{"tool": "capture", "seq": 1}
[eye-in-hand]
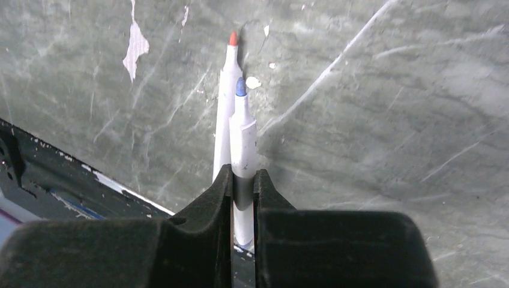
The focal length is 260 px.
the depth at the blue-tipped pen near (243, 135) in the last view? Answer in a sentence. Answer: The camera sees the blue-tipped pen near (243, 135) in the last view at a depth of 127mm.
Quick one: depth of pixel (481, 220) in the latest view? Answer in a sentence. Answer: Seen from the camera, pixel (481, 220) in the latest view lies at a depth of 136mm.
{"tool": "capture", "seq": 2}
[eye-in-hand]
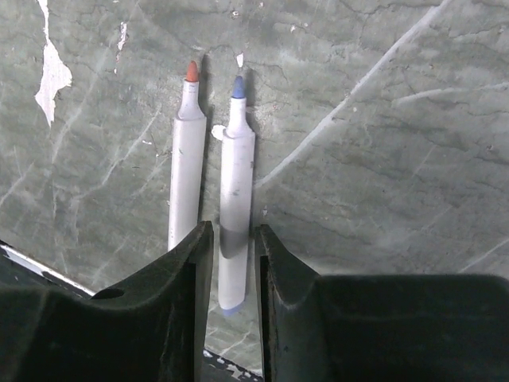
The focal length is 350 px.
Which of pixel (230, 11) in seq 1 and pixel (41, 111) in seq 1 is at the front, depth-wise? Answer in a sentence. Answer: Checking pixel (230, 11) in seq 1 against pixel (41, 111) in seq 1, the one with less depth is pixel (230, 11) in seq 1.
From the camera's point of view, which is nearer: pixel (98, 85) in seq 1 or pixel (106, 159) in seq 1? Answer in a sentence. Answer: When pixel (98, 85) in seq 1 and pixel (106, 159) in seq 1 are compared by distance to the camera, the closer is pixel (98, 85) in seq 1.
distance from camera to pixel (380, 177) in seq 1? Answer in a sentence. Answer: The z-distance from the camera to pixel (380, 177) in seq 1 is 146mm.
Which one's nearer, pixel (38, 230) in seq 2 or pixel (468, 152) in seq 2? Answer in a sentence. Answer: Comparing pixel (38, 230) in seq 2 with pixel (468, 152) in seq 2, the nearer to the camera is pixel (468, 152) in seq 2.
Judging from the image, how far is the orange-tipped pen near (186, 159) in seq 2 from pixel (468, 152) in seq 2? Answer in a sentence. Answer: The straight-line distance between the orange-tipped pen near (186, 159) in seq 2 and pixel (468, 152) in seq 2 is 101mm.
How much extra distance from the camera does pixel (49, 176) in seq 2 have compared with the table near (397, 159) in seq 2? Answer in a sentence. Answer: Pixel (49, 176) in seq 2 sits deeper in the scene than the table near (397, 159) in seq 2, by 59mm.
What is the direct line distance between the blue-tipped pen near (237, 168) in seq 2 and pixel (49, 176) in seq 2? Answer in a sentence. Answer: The straight-line distance between the blue-tipped pen near (237, 168) in seq 2 and pixel (49, 176) in seq 2 is 111mm.
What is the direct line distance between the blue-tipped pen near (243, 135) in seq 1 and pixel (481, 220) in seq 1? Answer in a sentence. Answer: The estimated distance from pixel (481, 220) in seq 1 to the blue-tipped pen near (243, 135) in seq 1 is 134mm.
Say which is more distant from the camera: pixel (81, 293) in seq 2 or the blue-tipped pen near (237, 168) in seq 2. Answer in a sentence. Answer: From the camera's viewpoint, the farther of pixel (81, 293) in seq 2 and the blue-tipped pen near (237, 168) in seq 2 is pixel (81, 293) in seq 2.
